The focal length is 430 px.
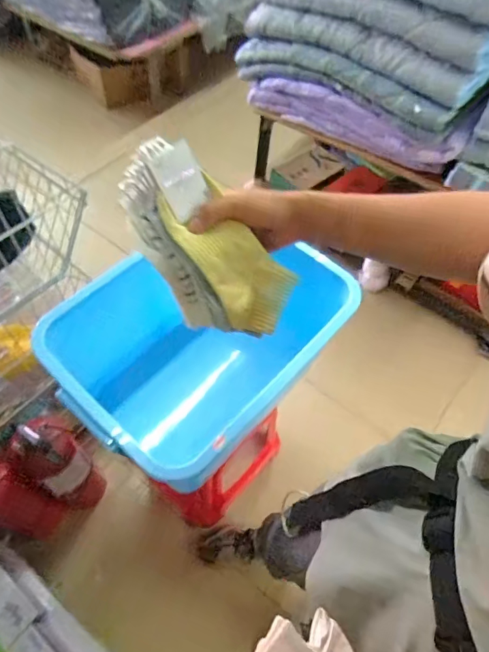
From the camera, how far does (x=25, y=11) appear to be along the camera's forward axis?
211.7cm

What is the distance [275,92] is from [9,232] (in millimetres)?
1004

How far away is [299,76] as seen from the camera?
1.280 meters

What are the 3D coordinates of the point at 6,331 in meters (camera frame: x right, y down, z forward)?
(-0.581, 0.012, 1.058)

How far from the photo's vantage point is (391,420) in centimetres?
148.0

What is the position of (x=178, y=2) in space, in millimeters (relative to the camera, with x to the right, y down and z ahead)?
(-306, -1490, 1997)

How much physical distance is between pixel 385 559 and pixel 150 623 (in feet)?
4.838

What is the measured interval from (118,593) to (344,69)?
1.772 m

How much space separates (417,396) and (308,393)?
1.201 ft

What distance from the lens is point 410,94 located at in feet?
3.668

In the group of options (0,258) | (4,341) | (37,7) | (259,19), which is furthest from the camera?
(37,7)

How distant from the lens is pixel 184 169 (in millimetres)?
440

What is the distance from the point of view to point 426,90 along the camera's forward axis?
3.709 feet

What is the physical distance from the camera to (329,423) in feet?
4.896

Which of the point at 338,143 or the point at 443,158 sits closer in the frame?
the point at 443,158

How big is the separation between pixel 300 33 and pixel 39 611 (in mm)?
1609

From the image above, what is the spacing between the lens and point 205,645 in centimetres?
153.8

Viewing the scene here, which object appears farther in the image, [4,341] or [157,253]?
[4,341]

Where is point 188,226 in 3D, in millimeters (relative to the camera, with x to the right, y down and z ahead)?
(-58, -103, 449)

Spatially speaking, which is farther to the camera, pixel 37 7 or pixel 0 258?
pixel 37 7

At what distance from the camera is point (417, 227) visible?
0.453m

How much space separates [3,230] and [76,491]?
2.166ft

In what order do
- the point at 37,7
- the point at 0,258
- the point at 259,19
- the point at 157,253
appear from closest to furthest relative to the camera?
1. the point at 157,253
2. the point at 0,258
3. the point at 259,19
4. the point at 37,7
